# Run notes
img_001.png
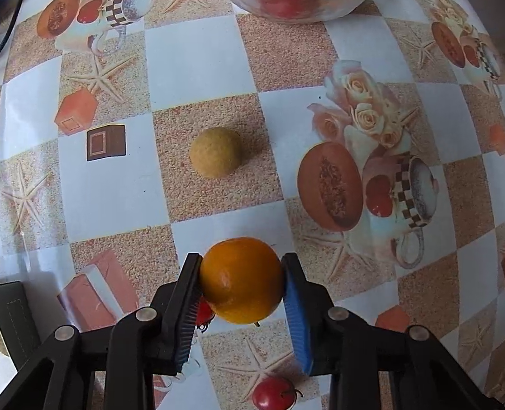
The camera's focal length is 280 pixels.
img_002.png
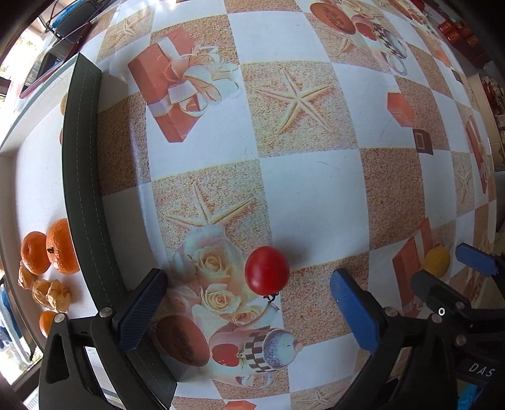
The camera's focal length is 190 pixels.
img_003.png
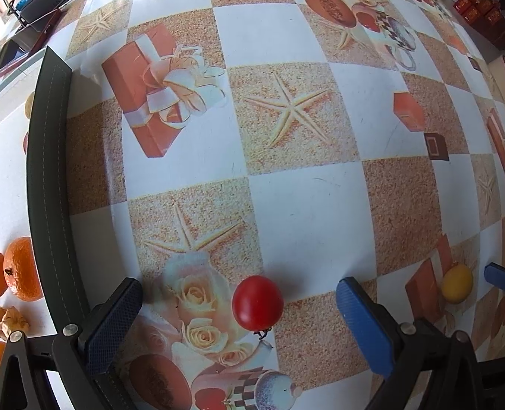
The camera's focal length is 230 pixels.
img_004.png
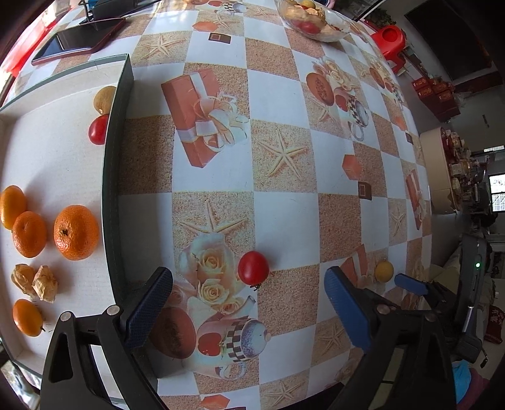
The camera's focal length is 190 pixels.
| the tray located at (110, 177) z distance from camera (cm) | 9.8 |
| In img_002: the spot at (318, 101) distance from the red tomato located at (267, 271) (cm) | 9.8 |
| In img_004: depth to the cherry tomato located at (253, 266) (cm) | 12.8 |
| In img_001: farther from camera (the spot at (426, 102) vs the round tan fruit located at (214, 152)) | spot at (426, 102) |
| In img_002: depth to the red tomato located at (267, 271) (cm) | 8.7 |
